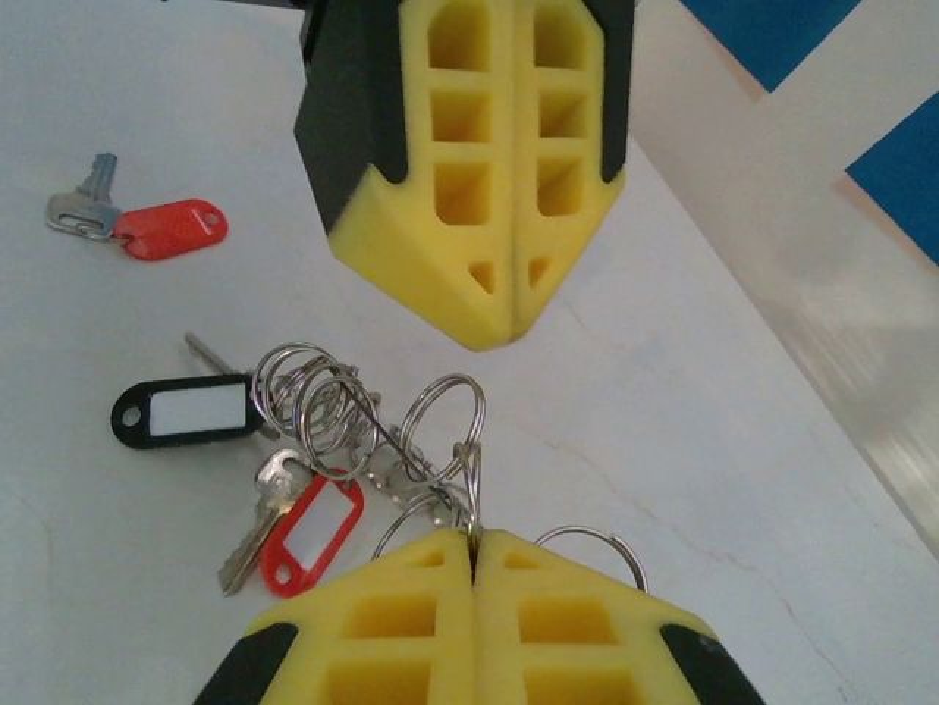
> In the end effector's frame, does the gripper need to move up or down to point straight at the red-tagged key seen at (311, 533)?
down
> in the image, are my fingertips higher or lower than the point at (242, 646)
higher
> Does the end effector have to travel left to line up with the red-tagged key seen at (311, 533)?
yes
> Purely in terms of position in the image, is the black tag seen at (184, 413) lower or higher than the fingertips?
higher
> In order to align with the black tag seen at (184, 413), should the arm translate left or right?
left
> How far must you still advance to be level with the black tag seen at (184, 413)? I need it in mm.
84 mm
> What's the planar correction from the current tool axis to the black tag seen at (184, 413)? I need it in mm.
left by 92 mm, down by 27 mm
